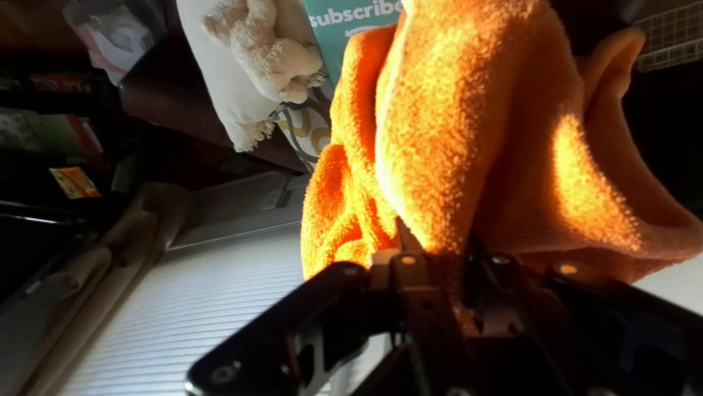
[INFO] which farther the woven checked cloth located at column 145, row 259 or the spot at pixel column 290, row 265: Not in the image.
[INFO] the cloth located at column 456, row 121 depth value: 0.136 meters.
